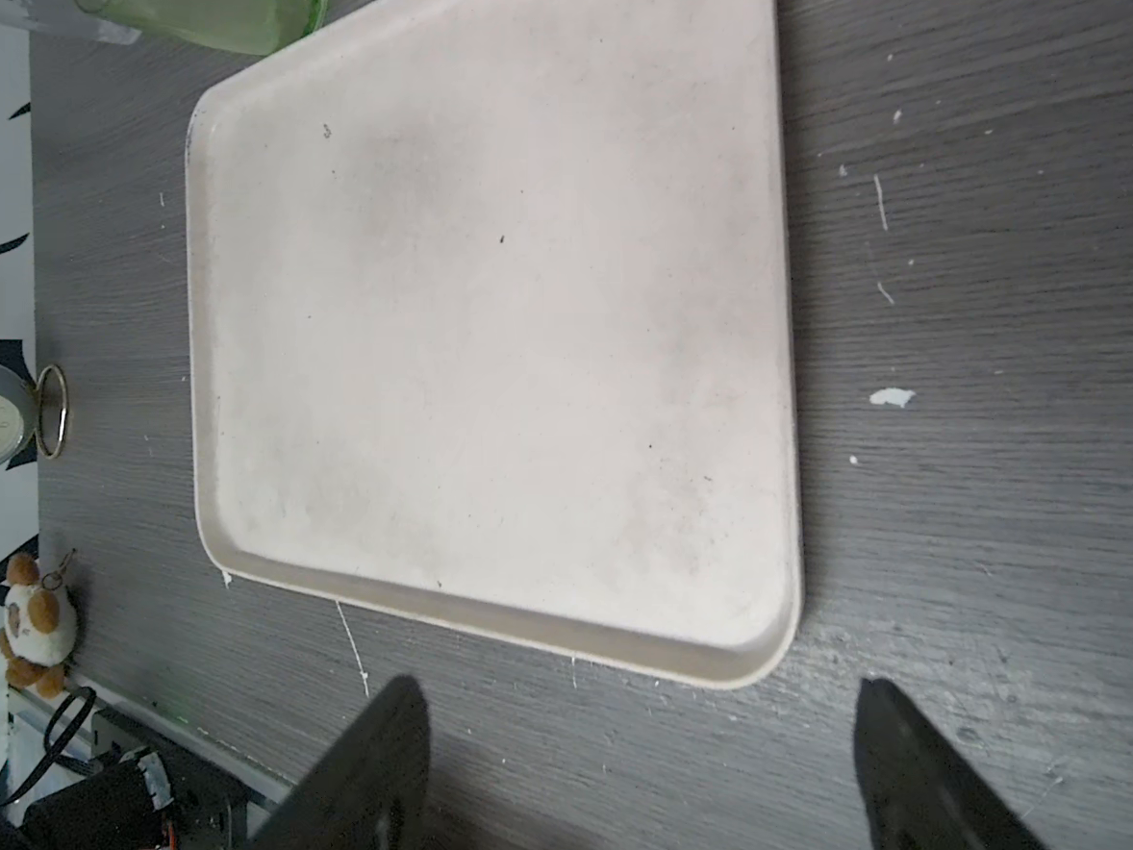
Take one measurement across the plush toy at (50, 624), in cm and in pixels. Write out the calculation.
Real size ≈ 5.2 cm
Opposite edges: (6, 618), (76, 628)
Apparent size = sqrt((76 - 6)^2 + (628 - 618)^2) = 71 px
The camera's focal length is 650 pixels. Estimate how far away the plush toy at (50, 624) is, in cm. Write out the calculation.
Depth = focal length * real size / apparent size = 650 * 5.2 / 71 = 47.6 cm
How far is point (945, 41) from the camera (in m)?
0.193
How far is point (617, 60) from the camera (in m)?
0.250
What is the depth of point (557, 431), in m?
0.266
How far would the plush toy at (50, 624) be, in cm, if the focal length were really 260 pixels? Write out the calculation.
Depth = focal length * real size / apparent size = 260 * 5.2 / 71 = 19.0 cm
